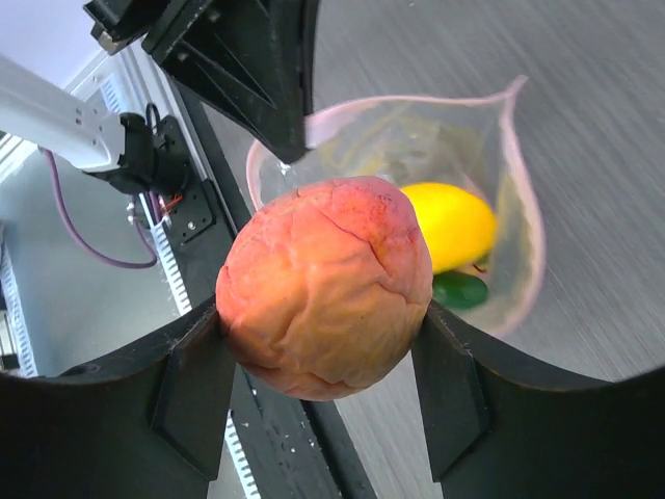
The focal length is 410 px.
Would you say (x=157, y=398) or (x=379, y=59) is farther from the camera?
(x=379, y=59)

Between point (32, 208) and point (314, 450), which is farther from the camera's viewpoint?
point (32, 208)

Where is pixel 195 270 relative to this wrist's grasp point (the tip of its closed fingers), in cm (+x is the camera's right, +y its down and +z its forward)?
(-19.4, 1.3, 42.9)

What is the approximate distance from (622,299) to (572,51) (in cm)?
25.5

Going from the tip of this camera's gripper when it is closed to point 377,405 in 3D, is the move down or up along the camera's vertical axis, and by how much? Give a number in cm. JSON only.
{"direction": "down", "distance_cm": 16.0}

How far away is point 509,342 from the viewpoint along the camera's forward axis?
1.353 feet

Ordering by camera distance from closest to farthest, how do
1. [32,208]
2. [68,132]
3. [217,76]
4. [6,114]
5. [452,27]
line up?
[217,76] → [6,114] → [68,132] → [452,27] → [32,208]

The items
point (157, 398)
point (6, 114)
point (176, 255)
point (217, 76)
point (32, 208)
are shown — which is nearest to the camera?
point (157, 398)

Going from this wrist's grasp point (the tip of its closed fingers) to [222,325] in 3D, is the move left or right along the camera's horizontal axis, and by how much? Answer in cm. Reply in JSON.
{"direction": "left", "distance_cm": 2.9}

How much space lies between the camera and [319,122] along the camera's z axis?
0.20m

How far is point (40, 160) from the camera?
2.477 feet

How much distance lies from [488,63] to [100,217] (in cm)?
62.5

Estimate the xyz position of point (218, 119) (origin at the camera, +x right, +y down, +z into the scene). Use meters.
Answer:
(-0.169, -0.191, 0.595)

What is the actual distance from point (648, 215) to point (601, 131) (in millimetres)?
93

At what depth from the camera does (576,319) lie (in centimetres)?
39.1

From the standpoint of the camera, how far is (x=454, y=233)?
25.6 centimetres

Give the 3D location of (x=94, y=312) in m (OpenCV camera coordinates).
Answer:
(-0.393, 0.104, 0.660)

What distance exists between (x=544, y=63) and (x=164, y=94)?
0.54 m

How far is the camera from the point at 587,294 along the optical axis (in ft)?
1.28

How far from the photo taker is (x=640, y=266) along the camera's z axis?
1.227 ft

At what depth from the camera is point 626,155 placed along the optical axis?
0.39 meters

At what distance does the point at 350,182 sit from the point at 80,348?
713 mm

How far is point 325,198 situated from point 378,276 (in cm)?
2.7

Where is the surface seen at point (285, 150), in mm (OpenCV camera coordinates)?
(-25, -50, 206)

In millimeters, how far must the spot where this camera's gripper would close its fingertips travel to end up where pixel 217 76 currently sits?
112

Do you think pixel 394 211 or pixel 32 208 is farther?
pixel 32 208

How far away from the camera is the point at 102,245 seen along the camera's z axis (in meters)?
0.67
